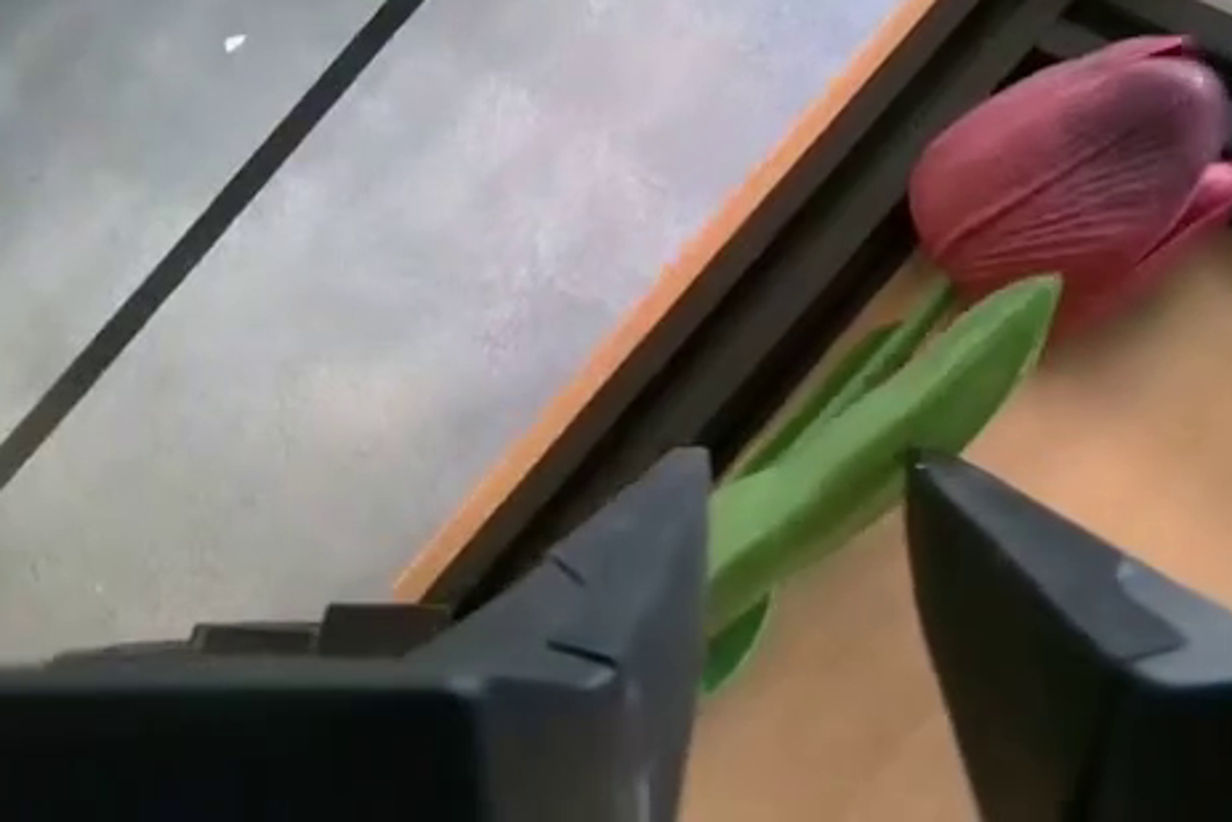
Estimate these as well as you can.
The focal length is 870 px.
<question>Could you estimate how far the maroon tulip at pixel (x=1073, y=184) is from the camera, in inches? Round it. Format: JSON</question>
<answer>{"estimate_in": 5}</answer>
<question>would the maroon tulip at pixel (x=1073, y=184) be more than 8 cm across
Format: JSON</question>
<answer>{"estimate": false}</answer>
